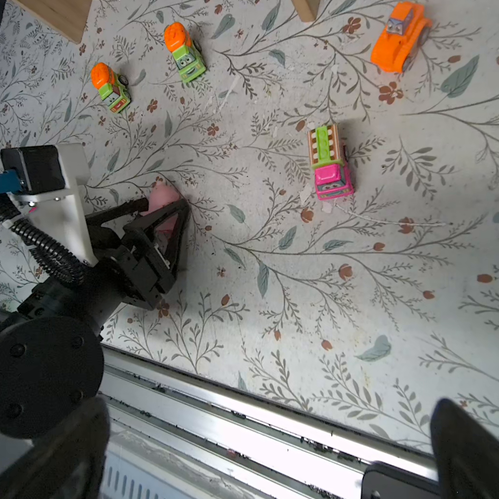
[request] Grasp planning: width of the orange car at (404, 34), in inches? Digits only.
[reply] 1
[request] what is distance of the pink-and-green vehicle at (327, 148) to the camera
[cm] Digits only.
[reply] 25
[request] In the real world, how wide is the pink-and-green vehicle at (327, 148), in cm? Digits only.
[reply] 3
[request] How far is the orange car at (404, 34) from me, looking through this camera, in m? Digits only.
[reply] 0.25
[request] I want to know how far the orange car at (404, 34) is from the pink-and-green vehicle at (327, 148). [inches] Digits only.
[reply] 4
